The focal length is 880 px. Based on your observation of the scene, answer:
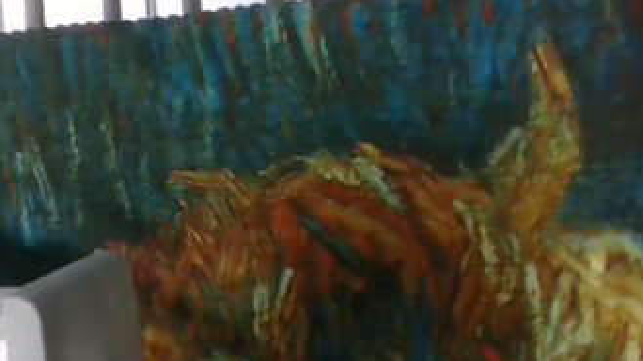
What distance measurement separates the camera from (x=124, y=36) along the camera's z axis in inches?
16.22

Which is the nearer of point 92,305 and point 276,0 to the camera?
point 92,305

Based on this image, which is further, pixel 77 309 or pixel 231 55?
pixel 231 55

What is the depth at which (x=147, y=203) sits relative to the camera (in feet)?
1.365

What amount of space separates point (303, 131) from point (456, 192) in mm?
73

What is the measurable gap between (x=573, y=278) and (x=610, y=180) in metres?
0.045

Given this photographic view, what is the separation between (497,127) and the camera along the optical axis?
1.311 ft

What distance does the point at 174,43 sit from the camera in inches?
16.06

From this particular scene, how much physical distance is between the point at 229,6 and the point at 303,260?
0.405 feet

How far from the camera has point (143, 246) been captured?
1.368 feet

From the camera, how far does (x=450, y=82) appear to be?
40.1 centimetres

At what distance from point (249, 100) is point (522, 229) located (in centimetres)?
13.4

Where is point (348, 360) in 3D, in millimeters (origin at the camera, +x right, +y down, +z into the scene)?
(12, 82, 412)

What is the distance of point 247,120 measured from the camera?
0.410 metres

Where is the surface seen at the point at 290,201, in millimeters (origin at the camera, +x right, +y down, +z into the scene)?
(-14, 10, 411)

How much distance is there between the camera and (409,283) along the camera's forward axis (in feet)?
1.341

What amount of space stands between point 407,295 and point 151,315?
120 millimetres

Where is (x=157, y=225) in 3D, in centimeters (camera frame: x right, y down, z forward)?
(-7.8, 2.2, 41.6)

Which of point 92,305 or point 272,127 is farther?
point 272,127

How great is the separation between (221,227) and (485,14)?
6.02 inches

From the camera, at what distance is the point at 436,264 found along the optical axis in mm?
407
